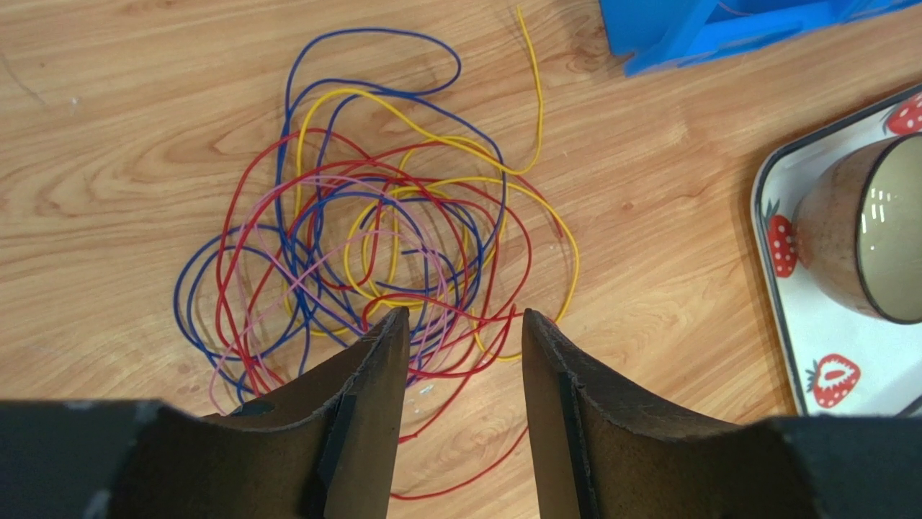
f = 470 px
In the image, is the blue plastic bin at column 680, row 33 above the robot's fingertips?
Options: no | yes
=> yes
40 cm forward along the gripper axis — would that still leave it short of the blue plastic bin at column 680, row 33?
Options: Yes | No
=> No
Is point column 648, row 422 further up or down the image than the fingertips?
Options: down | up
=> down
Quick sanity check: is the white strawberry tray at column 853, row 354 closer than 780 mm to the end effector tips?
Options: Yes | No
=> Yes
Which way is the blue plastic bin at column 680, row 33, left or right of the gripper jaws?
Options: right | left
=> right
